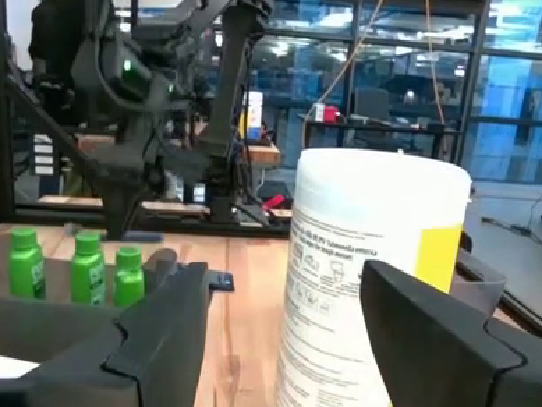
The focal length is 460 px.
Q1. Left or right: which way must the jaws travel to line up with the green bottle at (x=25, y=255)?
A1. Pretty sure it's left.

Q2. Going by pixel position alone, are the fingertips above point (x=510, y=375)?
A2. Yes.

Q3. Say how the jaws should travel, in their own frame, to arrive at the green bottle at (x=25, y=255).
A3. The TCP reaches the green bottle at (x=25, y=255) after a tool-frame translation of 8.8 inches to the left, 5.3 inches down and 11.3 inches forward.

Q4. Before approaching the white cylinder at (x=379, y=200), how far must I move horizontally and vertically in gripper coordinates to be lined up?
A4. It's 2.3 inches to the right and 1.0 inches down.

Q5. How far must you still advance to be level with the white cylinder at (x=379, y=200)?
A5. Estimated 5.3 inches.

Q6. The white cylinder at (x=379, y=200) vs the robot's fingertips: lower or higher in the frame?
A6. In the frame, the white cylinder at (x=379, y=200) appears higher than the robot's fingertips.

